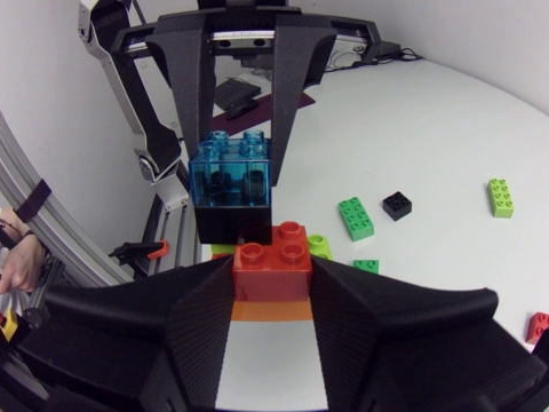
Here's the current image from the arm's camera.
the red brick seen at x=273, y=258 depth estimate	4 inches.
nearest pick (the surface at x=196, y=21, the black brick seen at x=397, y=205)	The surface at x=196, y=21.
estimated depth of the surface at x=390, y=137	19 inches.
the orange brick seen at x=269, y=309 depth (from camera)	5 inches.
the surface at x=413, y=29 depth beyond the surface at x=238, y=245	25 inches.
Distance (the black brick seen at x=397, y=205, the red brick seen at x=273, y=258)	11 inches.
